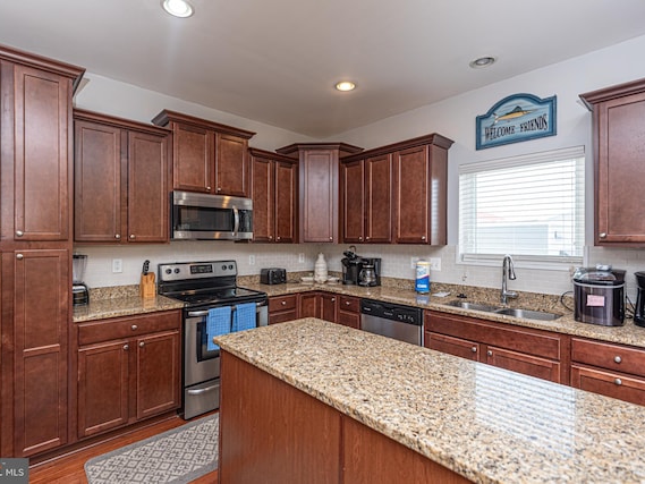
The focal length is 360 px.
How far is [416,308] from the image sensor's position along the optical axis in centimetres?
299

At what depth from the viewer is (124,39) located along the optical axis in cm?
240

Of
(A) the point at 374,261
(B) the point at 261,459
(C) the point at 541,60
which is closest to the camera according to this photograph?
(B) the point at 261,459

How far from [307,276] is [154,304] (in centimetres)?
213

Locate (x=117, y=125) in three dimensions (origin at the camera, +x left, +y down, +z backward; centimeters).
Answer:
(158, -90, -273)

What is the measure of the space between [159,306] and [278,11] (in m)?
2.19

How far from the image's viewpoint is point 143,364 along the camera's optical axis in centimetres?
263

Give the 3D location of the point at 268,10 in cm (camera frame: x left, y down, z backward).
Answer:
(32, -136, -211)

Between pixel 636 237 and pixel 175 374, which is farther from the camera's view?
pixel 175 374

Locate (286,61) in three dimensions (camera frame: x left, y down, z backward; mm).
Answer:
(278, -1367, -2726)

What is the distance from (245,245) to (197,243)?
574 mm

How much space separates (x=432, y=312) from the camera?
290 cm

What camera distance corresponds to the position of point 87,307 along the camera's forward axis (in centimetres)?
261

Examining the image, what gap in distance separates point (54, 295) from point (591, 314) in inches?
133

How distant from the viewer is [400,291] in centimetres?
361

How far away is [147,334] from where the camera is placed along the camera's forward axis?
2.65m

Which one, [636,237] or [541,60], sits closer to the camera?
[636,237]

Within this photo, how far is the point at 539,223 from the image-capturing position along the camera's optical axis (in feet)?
9.79

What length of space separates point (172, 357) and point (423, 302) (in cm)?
206

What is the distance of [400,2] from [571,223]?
2041 millimetres

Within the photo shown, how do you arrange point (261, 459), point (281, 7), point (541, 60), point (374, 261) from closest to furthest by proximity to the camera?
point (261, 459)
point (281, 7)
point (541, 60)
point (374, 261)

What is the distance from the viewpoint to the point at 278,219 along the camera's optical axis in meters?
3.91

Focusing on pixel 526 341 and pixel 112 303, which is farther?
pixel 112 303
